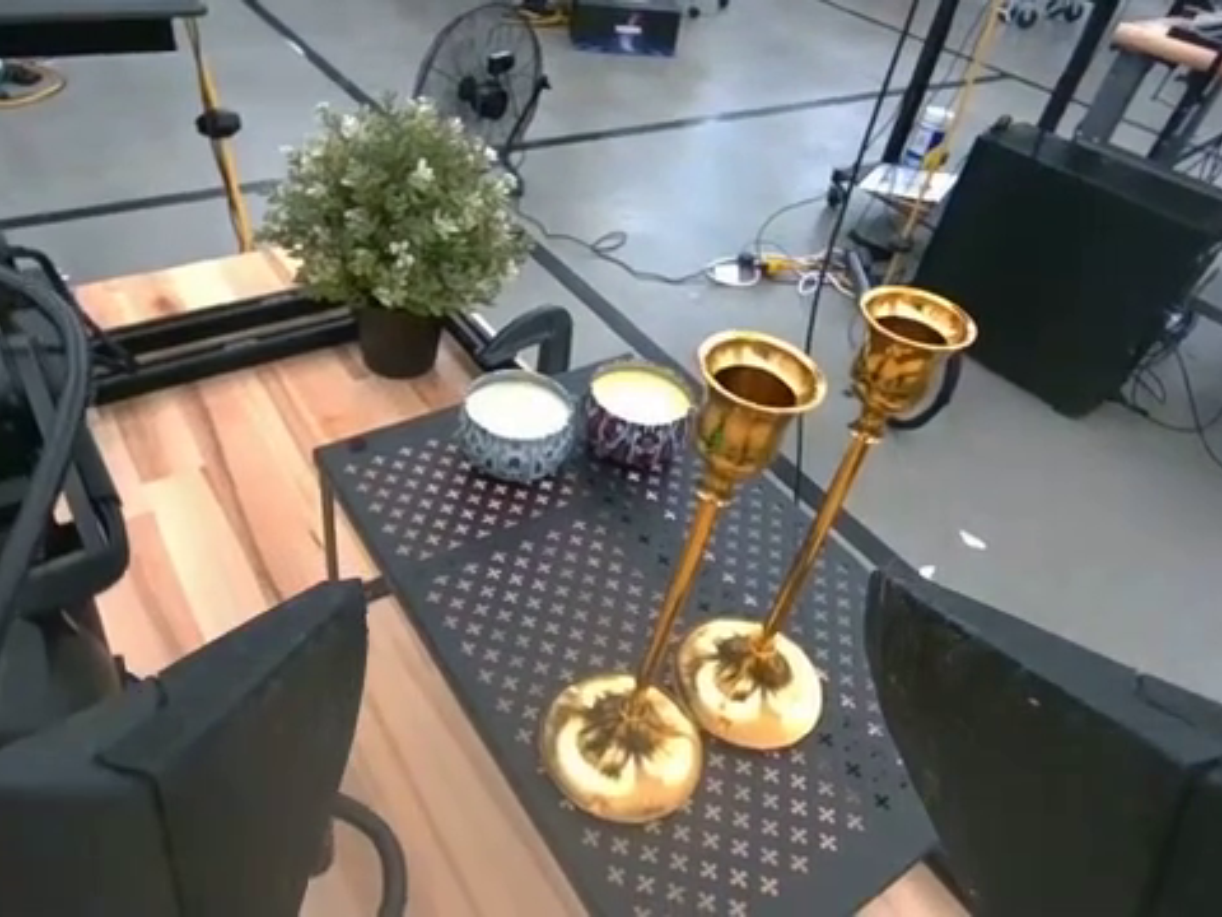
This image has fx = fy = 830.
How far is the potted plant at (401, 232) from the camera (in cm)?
58.8
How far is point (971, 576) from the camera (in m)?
1.765
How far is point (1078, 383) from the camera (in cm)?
216.2
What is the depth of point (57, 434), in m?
0.210
